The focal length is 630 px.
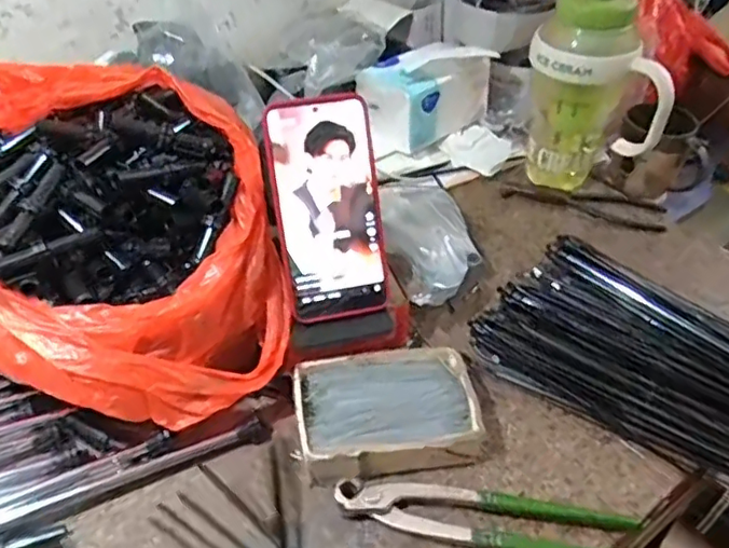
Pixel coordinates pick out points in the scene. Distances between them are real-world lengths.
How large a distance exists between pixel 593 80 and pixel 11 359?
55.5cm

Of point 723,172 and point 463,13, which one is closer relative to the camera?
point 463,13

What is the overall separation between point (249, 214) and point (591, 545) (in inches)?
12.91

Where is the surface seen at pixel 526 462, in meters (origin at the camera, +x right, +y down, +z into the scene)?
(0.120, 0.139, 0.463)

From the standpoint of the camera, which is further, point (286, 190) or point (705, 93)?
point (705, 93)

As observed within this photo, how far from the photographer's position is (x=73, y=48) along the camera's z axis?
2.220 ft

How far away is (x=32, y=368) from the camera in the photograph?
413 millimetres

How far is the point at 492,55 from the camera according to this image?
29.46 inches

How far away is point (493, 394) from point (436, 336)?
77 mm

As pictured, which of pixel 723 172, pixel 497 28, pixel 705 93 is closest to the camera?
pixel 497 28

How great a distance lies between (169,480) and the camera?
44.8cm

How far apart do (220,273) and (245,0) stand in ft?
1.557

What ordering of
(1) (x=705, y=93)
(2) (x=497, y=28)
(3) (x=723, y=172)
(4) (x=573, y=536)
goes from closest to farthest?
(4) (x=573, y=536)
(2) (x=497, y=28)
(1) (x=705, y=93)
(3) (x=723, y=172)

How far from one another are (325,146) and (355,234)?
0.069m

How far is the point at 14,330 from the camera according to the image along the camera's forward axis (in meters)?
0.410

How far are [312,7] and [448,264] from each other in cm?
48.2

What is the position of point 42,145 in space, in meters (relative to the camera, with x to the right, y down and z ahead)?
(-0.240, -0.096, 0.470)

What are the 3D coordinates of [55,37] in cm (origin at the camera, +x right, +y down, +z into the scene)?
(-32.4, -24.9, 66.1)

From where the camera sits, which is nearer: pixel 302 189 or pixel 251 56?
pixel 302 189

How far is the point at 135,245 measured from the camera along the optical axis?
1.520 feet

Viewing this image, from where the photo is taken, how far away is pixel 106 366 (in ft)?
1.362

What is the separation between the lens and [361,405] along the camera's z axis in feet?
1.534

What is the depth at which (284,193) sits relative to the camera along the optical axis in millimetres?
458
